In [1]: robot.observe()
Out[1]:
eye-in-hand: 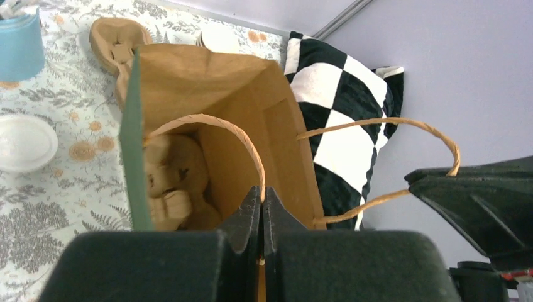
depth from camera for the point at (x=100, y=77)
Around 0.544m.
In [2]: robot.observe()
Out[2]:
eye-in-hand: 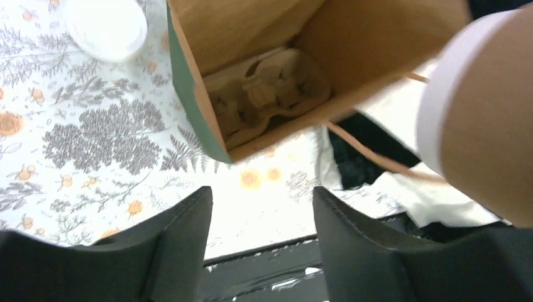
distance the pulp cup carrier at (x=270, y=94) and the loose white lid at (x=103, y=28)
Around 0.237m.
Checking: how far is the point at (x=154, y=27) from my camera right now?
Around 0.388m.
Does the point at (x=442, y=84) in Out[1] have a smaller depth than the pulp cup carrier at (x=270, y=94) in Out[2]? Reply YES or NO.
NO.
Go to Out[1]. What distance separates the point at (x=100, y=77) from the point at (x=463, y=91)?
Around 0.868m.
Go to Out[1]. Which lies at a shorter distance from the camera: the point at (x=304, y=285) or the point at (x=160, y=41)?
The point at (x=304, y=285).
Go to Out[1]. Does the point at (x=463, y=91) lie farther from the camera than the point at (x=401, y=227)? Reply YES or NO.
NO.
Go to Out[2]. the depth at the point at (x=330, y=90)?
Around 0.400m.
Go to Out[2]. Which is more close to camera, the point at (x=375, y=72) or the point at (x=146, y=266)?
The point at (x=146, y=266).
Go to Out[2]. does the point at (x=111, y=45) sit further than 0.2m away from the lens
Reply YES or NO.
YES.
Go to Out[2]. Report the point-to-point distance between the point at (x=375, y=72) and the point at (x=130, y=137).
Around 0.337m.
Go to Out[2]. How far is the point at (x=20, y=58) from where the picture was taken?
Around 0.342m.
